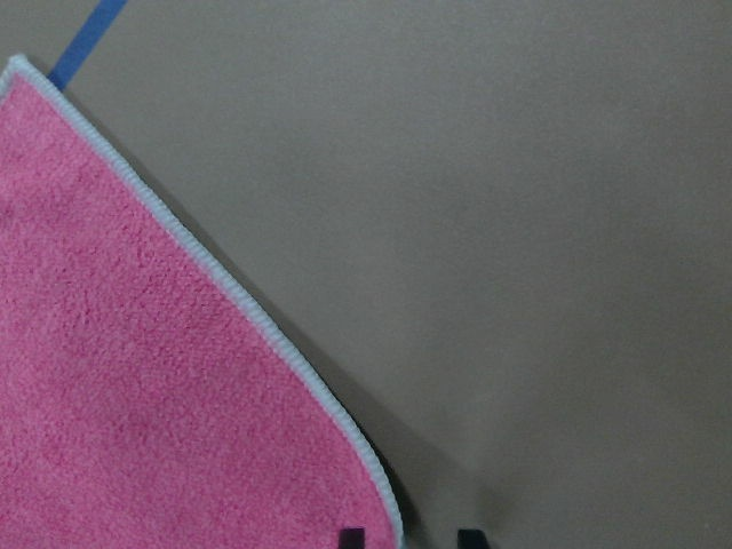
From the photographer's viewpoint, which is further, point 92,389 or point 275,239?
point 92,389

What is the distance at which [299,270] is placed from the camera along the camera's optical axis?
0.586ft

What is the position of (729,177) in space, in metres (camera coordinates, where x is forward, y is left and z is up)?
(0.139, -0.096, 0.025)

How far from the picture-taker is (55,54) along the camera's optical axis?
20.8cm

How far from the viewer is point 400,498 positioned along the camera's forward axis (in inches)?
6.74

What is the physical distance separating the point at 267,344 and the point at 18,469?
5.10 inches

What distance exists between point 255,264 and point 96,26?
0.370ft

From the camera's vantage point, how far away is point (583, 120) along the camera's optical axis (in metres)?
0.15

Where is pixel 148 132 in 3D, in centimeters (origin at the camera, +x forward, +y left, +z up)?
(19.5, 8.1, 5.2)

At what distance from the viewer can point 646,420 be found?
14.8cm

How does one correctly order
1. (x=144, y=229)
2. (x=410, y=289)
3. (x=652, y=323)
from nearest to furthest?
1. (x=652, y=323)
2. (x=410, y=289)
3. (x=144, y=229)

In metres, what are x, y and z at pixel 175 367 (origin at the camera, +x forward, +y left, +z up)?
(0.192, 0.069, -0.035)

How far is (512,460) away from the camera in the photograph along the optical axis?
160mm

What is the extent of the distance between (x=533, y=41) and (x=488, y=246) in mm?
60

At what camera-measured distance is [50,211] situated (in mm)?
209

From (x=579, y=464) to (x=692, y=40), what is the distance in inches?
4.78

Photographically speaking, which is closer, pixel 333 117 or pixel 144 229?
pixel 333 117

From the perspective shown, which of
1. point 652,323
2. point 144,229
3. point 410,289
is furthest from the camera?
point 144,229

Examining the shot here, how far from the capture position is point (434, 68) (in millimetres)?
162

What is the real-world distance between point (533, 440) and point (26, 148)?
220 millimetres

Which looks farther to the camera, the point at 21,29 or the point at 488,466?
the point at 21,29

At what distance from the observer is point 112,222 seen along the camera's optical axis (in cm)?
20.0

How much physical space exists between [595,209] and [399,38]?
0.08 meters
